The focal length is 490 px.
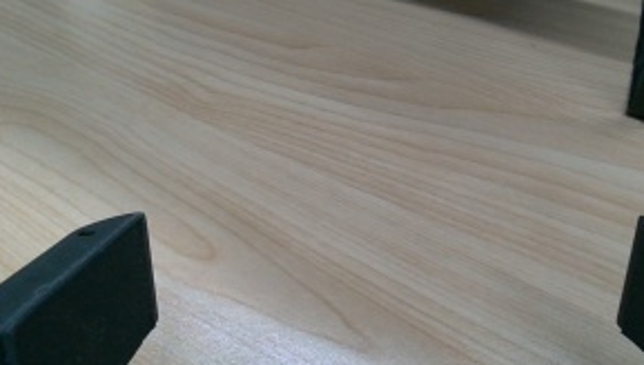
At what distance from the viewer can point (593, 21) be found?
1.222 feet

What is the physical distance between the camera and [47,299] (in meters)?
0.063

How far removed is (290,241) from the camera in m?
0.179

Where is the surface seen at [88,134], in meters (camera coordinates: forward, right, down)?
(0.224, -0.106, -0.022)

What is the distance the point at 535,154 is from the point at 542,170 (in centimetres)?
1.2

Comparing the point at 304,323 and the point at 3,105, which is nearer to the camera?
the point at 304,323

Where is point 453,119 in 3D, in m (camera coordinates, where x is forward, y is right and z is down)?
(0.249, 0.068, -0.033)

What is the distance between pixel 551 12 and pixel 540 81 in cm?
13.0

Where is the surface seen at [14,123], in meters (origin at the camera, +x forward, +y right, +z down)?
(0.228, -0.141, -0.027)

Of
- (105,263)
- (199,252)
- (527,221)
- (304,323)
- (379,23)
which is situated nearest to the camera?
(105,263)

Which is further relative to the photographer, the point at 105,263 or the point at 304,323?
the point at 304,323

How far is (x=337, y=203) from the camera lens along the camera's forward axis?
195mm

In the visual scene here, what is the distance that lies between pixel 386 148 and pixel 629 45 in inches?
9.25

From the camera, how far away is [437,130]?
0.791 feet

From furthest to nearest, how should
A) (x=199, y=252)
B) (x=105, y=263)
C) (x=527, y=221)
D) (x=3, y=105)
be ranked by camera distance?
(x=3, y=105) > (x=527, y=221) > (x=199, y=252) > (x=105, y=263)

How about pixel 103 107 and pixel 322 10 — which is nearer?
pixel 103 107

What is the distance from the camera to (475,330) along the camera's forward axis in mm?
152

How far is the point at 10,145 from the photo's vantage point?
0.707 feet

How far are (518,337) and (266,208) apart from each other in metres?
0.102

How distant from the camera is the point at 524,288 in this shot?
0.166 meters

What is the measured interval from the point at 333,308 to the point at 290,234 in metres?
0.036

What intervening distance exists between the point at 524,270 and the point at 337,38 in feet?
0.667

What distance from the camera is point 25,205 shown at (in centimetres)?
18.7
